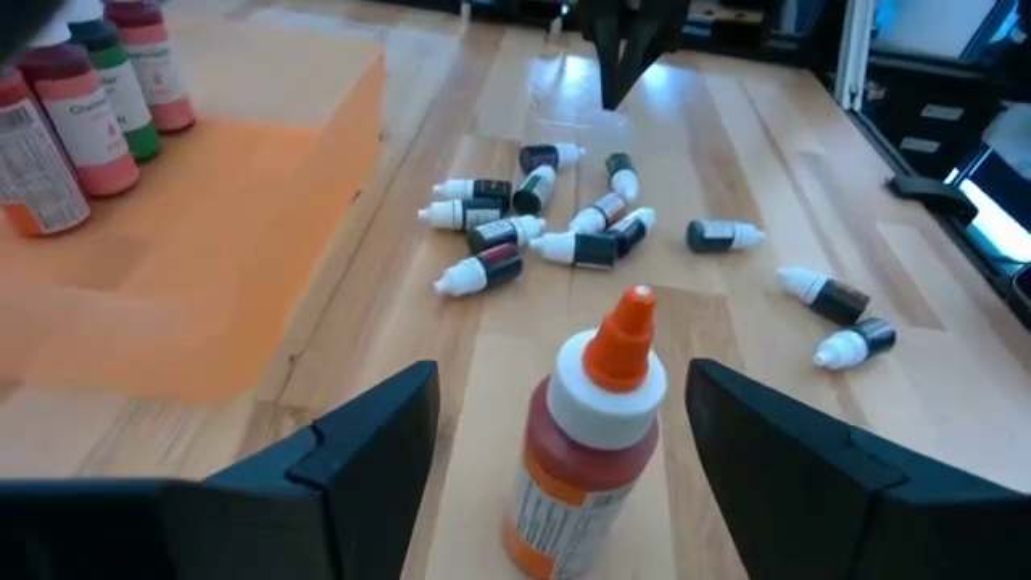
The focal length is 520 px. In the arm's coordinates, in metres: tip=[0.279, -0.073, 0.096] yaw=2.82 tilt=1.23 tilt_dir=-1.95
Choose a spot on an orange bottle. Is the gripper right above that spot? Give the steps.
Orange bottle: at (588, 439)
Where the gripper would land: (541, 464)
Error right in the picture ≈ 0.009 m
Error up in the picture ≈ 0.000 m
Picture right, in the arm's axes = (cos(yaw), sin(yaw)) = (cos(2.82), sin(2.82)) = (-0.949, 0.316)
Picture up, in the arm's axes = (-sin(yaw), cos(yaw)) = (-0.316, -0.949)
Move = error right × picture right + error up × picture up = 0.009 × (-0.949, 0.316) + 0.000 × (-0.316, -0.949) = (-0.009, 0.003) m
Goal = tip + move = (0.279, -0.073) + (-0.009, 0.003) = (0.270, -0.070) m
Distance to move = √((-0.009)² + 0.003²) = 0.009 m
Lined up (within 0.02 m)? 0.009 < 0.02, so yes
